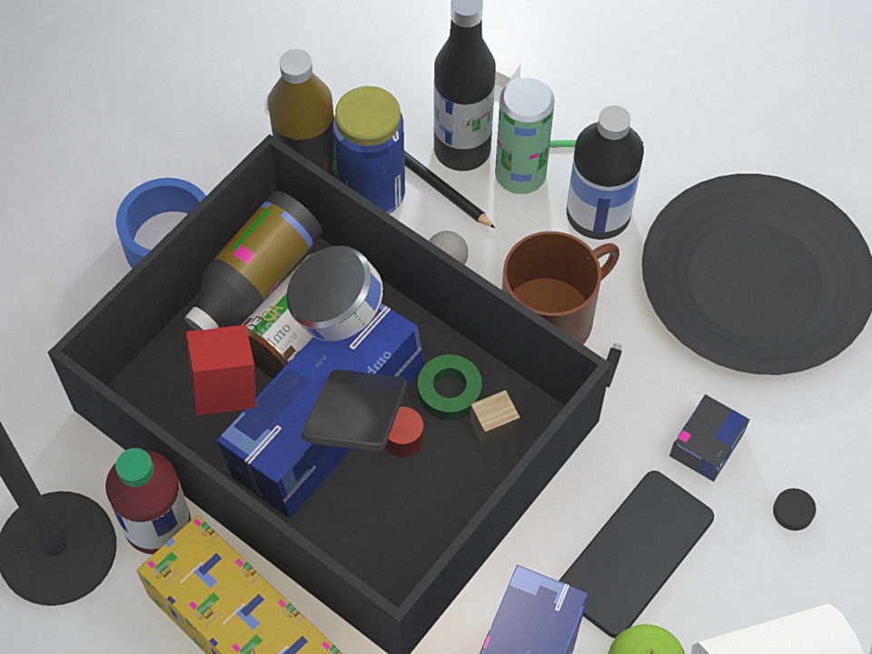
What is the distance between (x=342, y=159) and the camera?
5.102 ft

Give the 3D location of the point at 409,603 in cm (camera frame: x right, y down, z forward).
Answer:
(-2.2, 22.6, 131.6)

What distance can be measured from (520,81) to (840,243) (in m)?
0.36

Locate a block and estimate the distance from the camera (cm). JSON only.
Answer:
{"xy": [494, 418], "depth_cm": 148.6}

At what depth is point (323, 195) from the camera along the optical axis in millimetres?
1540

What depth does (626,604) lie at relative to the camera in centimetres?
143.3

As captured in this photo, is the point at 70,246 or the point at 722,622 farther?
the point at 70,246

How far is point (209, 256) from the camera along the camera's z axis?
1563 mm

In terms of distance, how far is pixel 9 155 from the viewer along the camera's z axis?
1670 millimetres

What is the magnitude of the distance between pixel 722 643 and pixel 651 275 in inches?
25.50

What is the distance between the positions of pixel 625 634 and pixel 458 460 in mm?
236

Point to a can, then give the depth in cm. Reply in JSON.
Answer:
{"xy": [334, 293], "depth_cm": 144.7}

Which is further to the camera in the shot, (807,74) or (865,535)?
(807,74)

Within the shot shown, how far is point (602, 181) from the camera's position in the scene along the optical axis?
1531 mm

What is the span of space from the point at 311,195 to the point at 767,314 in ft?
1.52

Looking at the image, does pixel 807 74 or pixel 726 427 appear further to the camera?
pixel 807 74

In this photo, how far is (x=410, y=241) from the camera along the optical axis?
4.883ft

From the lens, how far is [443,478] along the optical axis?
1496 mm

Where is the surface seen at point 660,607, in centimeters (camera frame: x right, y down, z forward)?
(20.1, 25.1, 144.0)
